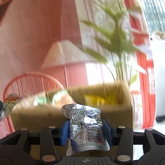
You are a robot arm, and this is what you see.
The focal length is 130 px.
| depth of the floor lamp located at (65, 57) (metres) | 0.63 |
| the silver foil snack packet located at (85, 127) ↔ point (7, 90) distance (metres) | 0.68 |
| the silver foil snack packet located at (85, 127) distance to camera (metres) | 0.12 |
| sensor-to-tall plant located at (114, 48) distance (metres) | 0.63 |
